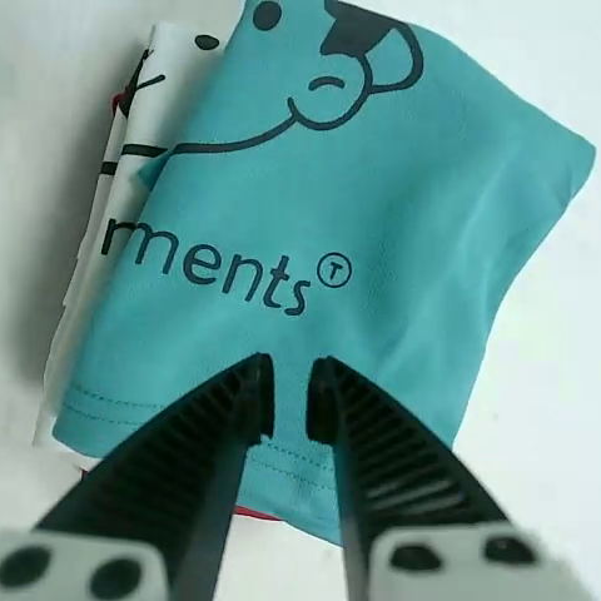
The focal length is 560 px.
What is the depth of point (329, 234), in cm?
18.7
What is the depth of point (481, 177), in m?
0.18
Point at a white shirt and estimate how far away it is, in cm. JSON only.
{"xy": [110, 258], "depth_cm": 18.7}
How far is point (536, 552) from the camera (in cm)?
7.6
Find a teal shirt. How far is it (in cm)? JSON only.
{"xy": [323, 251], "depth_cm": 18.7}
